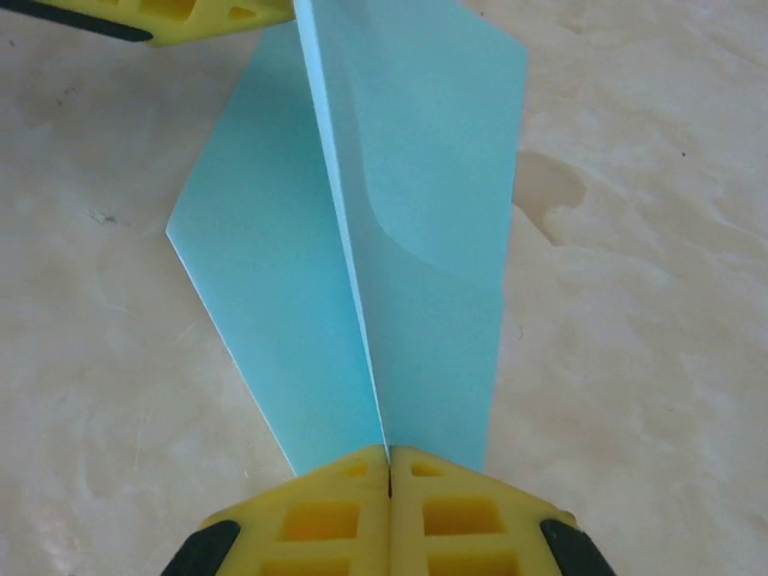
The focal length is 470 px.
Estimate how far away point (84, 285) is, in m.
0.130
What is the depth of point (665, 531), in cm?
10.6
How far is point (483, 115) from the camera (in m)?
0.156
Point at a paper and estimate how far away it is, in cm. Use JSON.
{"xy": [406, 165], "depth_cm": 14.6}
